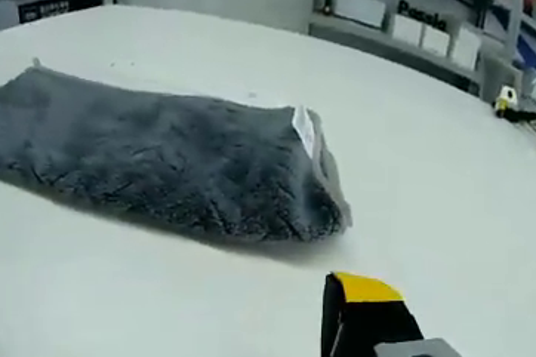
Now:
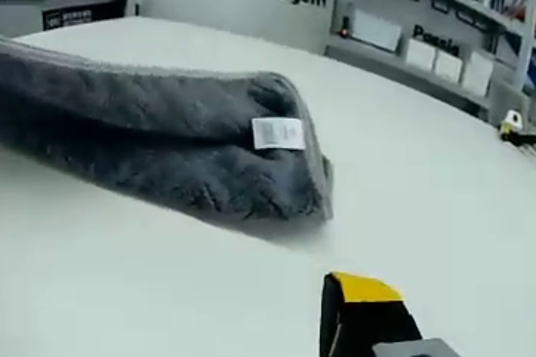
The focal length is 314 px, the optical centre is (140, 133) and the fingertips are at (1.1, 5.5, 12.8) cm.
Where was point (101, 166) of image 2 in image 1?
[89, 177]
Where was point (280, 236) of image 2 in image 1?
[297, 254]
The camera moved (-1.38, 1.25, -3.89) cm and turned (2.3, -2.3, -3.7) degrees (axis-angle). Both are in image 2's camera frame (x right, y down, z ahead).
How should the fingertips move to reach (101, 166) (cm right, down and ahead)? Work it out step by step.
In image 1: (89, 177)
Lens distortion: small
Corrected for the turn = (89, 177) rotated by (-2.3, 2.3, 3.7) degrees = (98, 187)
Shift in y = 187 - 166 = 21 px
Pixels from centre = 187 - 133 = 54 px
Depth = (focal length * move down - pixels from centre * move ahead) / shift = (314 * 1.25 - 54 * (-3.89)) / 21 = (392.5 - (-210.06)) / 21 = 602.56 / 21 = 28.7 cm
Right of the camera = (x - centre x) * depth / focal length = (101 - 140) * 28.7 / 314 = -3.6 cm
Down from the camera = (y - centre y) * depth / focal length = (166 - 133) * 28.7 / 314 = 3.0 cm
Offset = (right, down, depth) - fingertips = (-3.6, 3.0, 28.7) - (1.1, 5.5, 12.8) = (-4.7, -2.5, 15.9) cm
Would the fingertips close on that exact spot? no
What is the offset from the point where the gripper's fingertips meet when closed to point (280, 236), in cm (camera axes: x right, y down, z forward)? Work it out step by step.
In image 1: (297, 254)
Lens distortion: too large to triangulate
Depth by eye ~ 21.9 cm
Right of the camera ~ 11.0 cm
Down from the camera ~ 8.0 cm
Offset = (right, down, depth) - fingertips = (11.0, 8.0, 21.9) - (1.1, 5.5, 12.8) = (9.9, 2.5, 9.1) cm
Would the fingertips close on that exact spot? no
